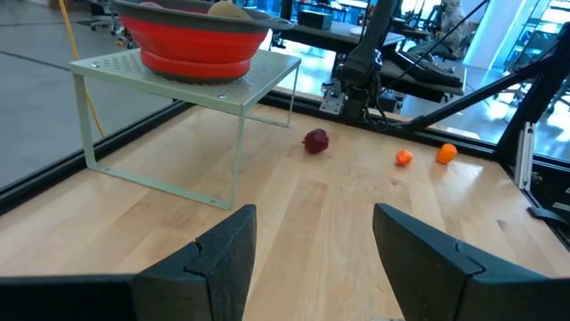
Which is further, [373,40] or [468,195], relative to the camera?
[373,40]

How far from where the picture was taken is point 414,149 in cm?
64.7

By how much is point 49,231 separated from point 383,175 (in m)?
0.491

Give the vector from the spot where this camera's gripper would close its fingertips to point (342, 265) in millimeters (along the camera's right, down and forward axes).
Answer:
(55, 100, 228)

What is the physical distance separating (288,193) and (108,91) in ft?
9.495

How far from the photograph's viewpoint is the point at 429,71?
0.960 m

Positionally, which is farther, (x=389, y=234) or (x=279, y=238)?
(x=279, y=238)

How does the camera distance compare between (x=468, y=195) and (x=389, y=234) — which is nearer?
(x=389, y=234)

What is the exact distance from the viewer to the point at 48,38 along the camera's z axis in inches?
146.79

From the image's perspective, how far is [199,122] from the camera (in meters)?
0.595

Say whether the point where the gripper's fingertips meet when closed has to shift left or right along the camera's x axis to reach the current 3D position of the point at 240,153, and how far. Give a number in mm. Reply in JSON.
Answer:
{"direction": "left", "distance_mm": 67}

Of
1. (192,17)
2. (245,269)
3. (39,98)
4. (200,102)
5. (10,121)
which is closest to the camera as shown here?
(245,269)

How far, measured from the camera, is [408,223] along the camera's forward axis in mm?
87

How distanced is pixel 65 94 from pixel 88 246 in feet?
9.401

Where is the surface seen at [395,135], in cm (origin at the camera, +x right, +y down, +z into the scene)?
(26.2, -6.9, 69.5)

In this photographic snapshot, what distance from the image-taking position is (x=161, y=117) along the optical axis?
0.566 m

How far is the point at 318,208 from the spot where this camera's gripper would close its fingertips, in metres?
0.318

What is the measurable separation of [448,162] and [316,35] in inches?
28.32

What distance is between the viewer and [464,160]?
0.641m

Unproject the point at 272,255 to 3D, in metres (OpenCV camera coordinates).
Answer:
(-0.017, 0.107, 0.335)

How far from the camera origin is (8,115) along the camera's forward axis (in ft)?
6.753

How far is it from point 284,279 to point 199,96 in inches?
8.66

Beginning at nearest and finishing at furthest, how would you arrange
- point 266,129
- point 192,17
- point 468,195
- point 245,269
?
point 245,269 < point 192,17 < point 468,195 < point 266,129

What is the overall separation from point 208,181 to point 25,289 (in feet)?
1.340

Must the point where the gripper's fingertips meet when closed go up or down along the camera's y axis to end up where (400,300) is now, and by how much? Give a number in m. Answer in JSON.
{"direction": "down", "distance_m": 0.022}

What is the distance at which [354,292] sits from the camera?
0.308 metres

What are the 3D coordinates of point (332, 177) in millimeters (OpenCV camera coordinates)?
(78, 25, 497)
